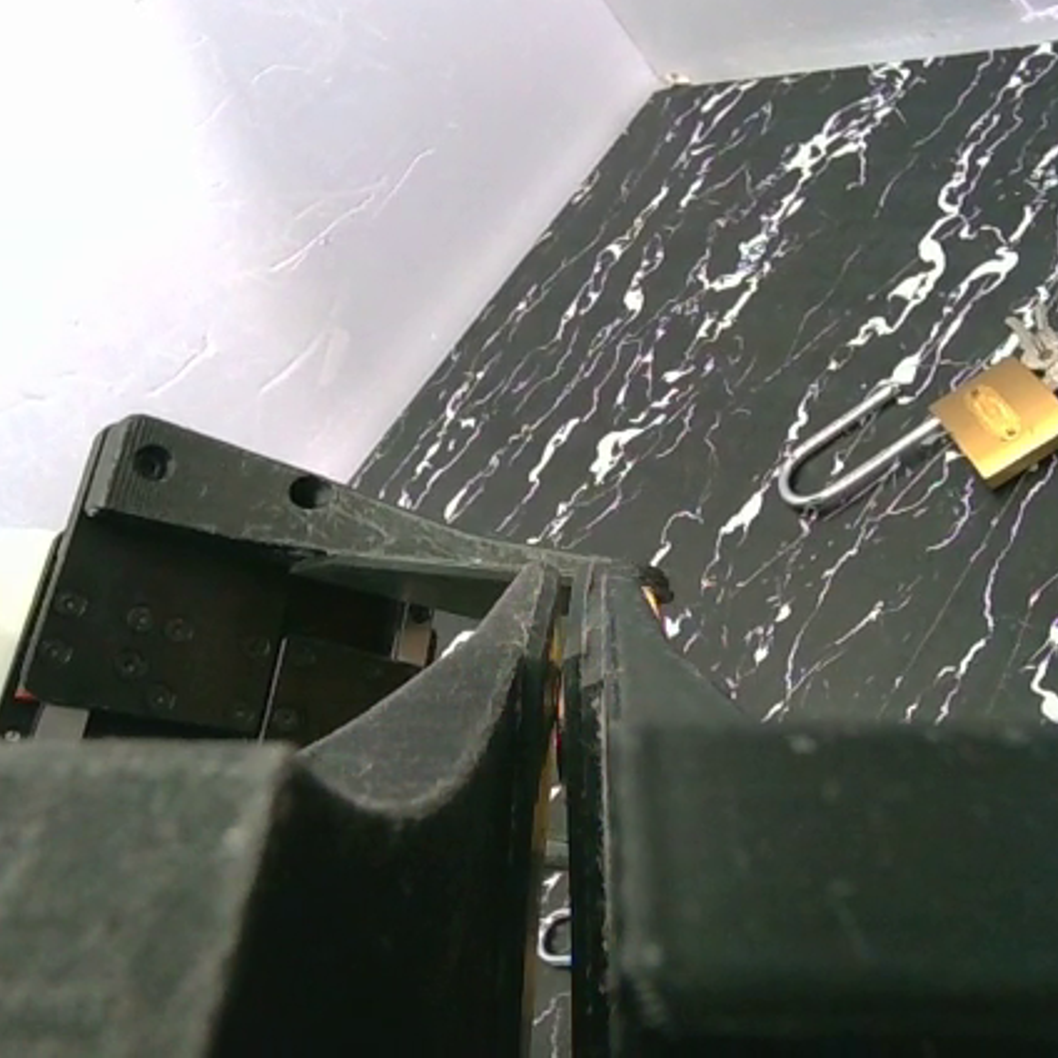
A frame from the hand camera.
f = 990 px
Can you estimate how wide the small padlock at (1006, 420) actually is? 1.8 inches
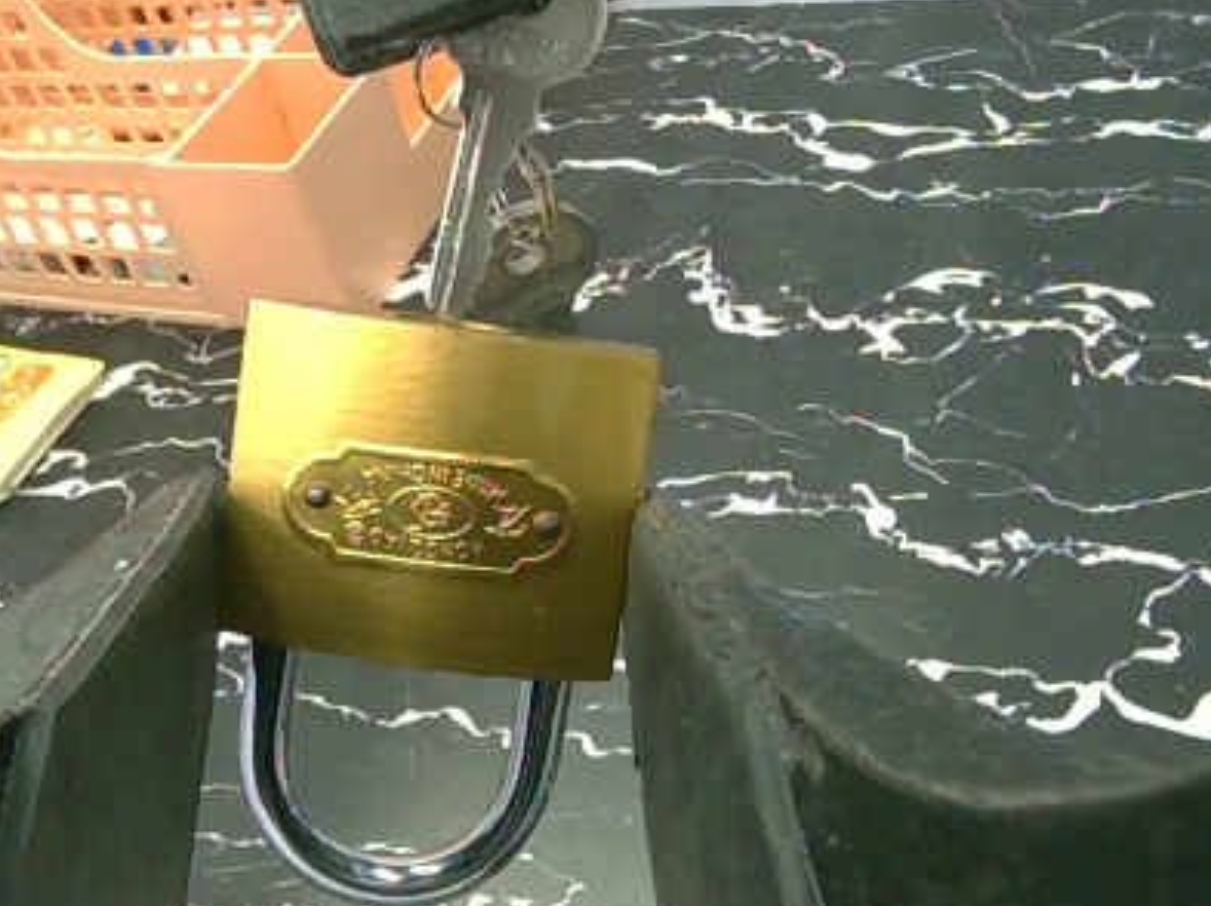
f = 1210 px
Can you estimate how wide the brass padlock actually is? 1.8 inches
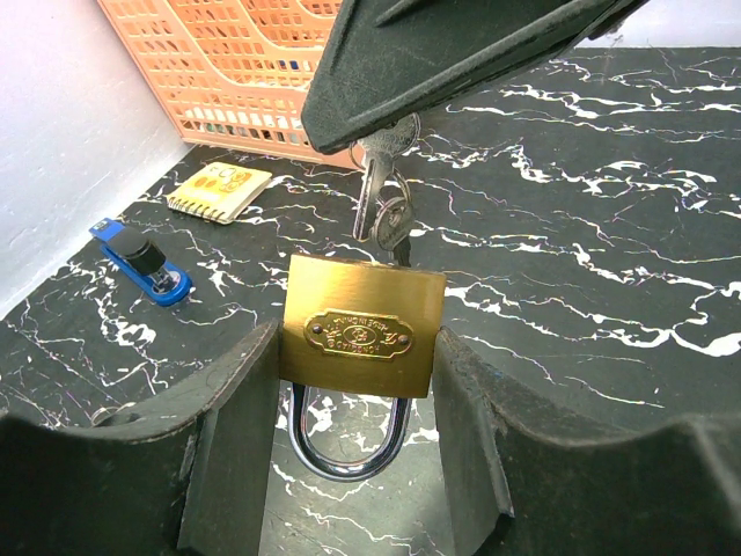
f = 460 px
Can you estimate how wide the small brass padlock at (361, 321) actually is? 1.8 inches
